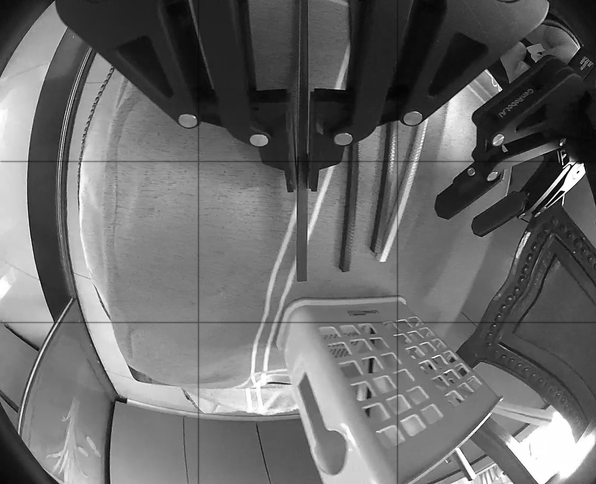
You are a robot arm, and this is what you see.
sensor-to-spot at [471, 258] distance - 0.216 m
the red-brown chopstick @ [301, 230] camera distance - 0.131 m
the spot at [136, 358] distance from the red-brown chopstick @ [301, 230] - 0.169 m
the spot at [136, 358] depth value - 0.133 m
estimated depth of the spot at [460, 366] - 0.129 m
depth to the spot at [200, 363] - 0.160 m
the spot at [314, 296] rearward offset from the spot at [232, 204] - 0.049 m
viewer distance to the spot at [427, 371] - 0.123 m
